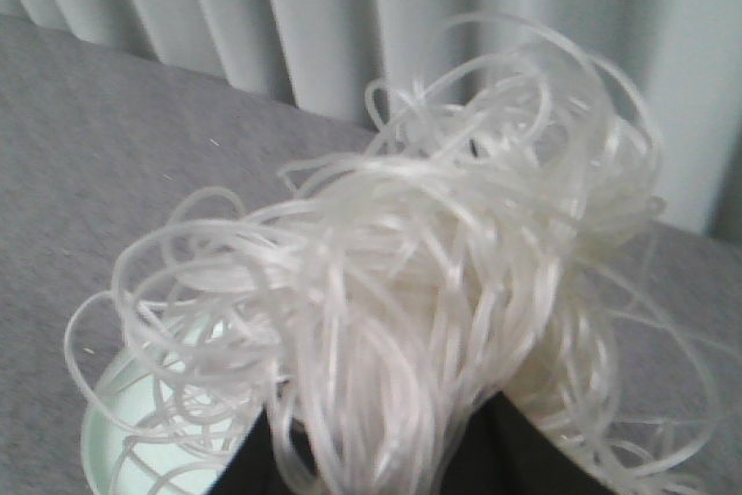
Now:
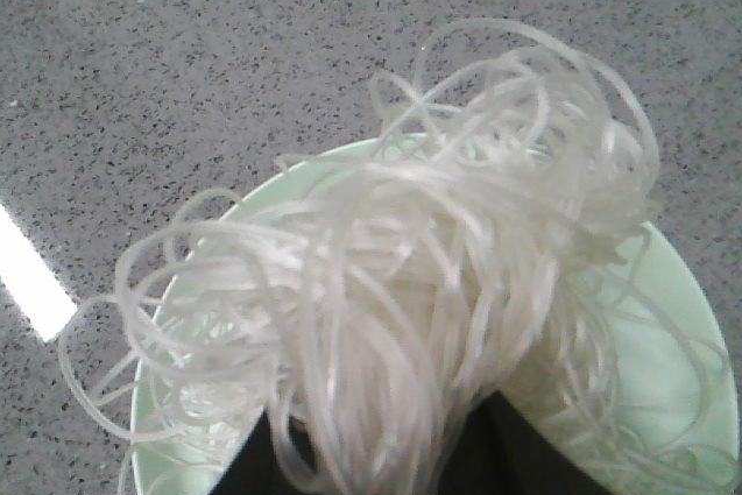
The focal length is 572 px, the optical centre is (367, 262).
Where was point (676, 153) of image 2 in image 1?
hidden
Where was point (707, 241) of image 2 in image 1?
hidden
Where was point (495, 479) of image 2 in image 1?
on the gripper
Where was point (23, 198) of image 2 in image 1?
out of view
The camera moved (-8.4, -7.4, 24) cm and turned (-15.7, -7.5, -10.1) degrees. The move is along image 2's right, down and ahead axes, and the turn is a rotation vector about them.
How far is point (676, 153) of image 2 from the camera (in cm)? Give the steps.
Match in image 1: hidden, so can't triangulate
Estimated depth ≈ 22.3 cm
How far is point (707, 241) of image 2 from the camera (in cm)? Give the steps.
Match in image 1: hidden, so can't triangulate
Estimated depth ≈ 20.5 cm
